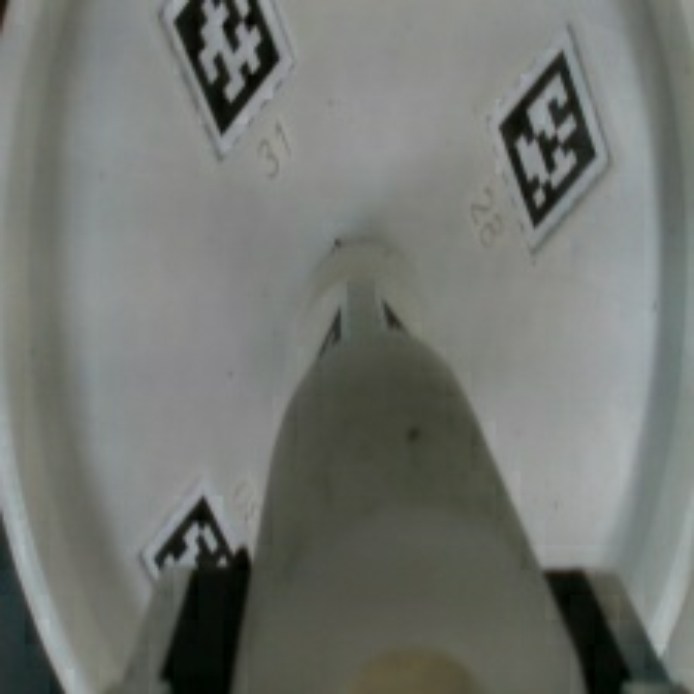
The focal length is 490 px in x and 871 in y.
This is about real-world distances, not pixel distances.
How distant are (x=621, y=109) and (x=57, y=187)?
0.153 m

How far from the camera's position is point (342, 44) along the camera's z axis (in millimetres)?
130

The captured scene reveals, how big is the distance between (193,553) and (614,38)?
0.479 ft

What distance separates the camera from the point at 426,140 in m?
0.134

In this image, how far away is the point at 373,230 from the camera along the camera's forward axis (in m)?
0.138

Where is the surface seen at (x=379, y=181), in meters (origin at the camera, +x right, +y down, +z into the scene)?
(0.008, -0.025, 0.136)

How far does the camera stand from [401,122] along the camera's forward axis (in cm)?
13.4

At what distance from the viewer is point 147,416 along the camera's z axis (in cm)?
14.4

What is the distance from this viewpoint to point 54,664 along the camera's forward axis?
13.9cm

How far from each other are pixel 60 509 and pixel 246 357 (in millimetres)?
59

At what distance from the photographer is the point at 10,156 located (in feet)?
0.397

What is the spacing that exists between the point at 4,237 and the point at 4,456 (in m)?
0.033

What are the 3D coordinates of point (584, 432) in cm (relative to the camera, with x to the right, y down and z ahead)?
(7.0, 1.6, 14.9)

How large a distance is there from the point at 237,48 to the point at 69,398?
0.243 ft

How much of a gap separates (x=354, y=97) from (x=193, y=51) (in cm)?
4.3

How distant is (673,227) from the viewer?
0.138m

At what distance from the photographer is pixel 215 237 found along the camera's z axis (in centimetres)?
13.7

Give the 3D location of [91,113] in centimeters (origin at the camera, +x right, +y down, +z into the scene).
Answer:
(-6.9, -3.4, 13.1)
